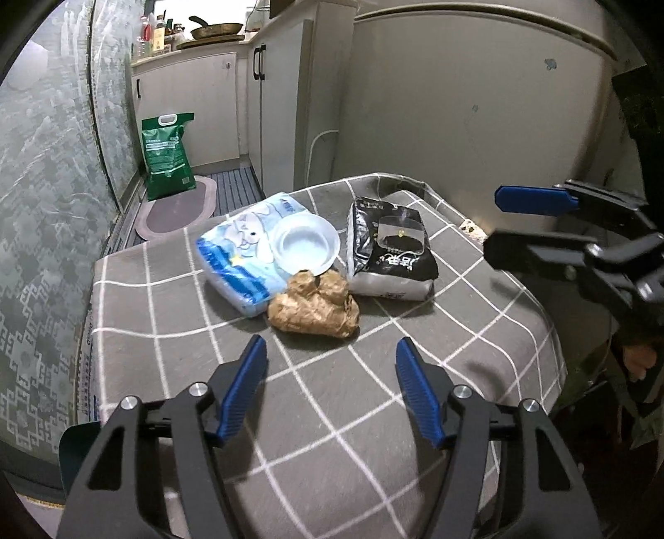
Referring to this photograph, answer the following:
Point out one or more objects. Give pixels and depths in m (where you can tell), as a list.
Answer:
- blue tissue pack (241, 257): 0.139 m
- clear plastic bowl (306, 245)
- crumpled brown paper (313, 307): 0.126 m

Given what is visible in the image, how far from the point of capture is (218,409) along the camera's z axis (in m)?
0.067

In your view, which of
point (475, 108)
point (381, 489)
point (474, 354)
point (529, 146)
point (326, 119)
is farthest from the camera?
point (326, 119)

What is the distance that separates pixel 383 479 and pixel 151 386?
0.350 ft

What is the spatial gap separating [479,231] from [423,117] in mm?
145

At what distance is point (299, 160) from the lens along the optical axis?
19.50 inches

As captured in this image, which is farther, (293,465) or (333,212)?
(333,212)

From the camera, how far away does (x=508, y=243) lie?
0.263 ft

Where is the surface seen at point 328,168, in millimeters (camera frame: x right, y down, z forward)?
(-3, -224, 502)

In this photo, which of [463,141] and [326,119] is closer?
[463,141]

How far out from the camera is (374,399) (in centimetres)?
10.5

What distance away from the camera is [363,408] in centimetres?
10.2

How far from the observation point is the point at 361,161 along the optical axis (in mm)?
388

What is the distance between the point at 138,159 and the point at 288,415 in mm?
1506

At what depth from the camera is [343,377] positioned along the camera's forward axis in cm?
11.7

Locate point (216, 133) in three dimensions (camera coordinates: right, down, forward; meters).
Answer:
(-0.579, -0.721, 1.062)

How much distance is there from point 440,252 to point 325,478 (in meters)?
0.167

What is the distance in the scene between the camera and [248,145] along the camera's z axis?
1.183 m
